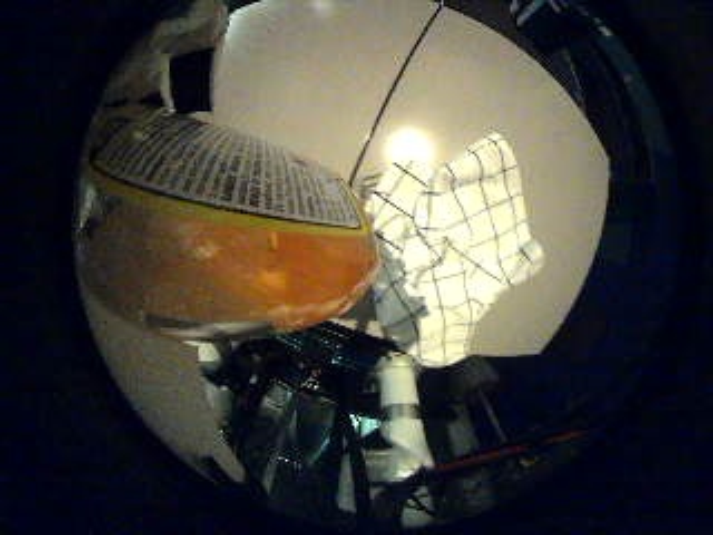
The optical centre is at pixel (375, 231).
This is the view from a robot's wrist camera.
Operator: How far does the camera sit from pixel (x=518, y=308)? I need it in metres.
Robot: 0.310m.
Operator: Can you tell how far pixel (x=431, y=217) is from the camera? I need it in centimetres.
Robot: 27.1cm.
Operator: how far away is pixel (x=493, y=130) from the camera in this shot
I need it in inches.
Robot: 10.3in.
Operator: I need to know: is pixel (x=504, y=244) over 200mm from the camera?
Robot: Yes.
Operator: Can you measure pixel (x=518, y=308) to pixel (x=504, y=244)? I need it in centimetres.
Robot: 20.0cm.
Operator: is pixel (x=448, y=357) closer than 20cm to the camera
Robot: No.
